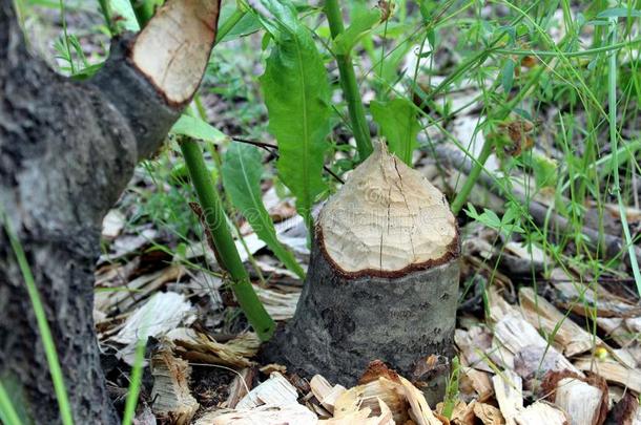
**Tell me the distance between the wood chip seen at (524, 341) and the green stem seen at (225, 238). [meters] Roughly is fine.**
0.27 m.

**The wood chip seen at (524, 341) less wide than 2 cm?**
No.

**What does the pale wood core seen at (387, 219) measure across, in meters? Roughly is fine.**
0.09 m.

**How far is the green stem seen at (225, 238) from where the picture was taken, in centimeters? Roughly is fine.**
80 cm.

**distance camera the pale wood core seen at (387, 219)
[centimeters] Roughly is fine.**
76 cm.

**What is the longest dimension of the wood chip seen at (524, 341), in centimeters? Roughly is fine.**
10 cm.

